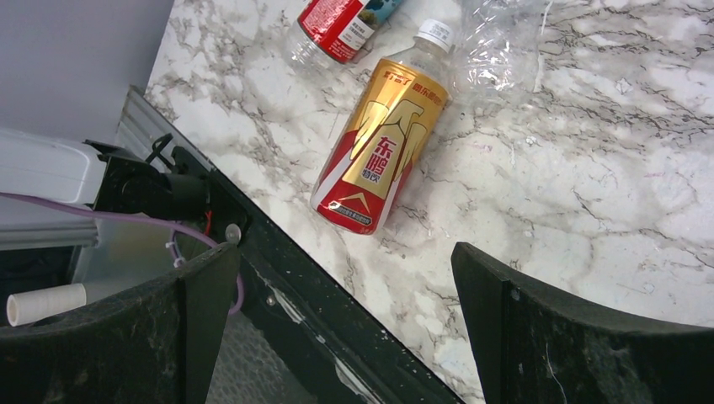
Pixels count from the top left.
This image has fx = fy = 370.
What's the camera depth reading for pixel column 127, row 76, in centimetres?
About 62.6cm from the camera.
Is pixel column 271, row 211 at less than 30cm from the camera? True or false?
false
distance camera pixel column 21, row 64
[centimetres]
I'd say 52.0cm.
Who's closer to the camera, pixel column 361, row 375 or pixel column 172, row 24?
It looks like pixel column 361, row 375 is nearer.
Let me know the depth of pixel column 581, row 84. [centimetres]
The camera is 26.9cm from pixel column 581, row 84.
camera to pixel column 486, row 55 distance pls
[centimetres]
30.7cm.
